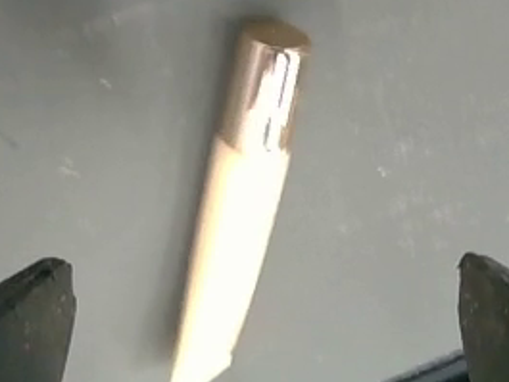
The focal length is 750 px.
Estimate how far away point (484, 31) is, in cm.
20.4
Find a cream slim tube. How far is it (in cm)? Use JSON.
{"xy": [252, 150], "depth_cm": 18.6}
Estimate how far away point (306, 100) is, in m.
0.200
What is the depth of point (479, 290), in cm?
13.2
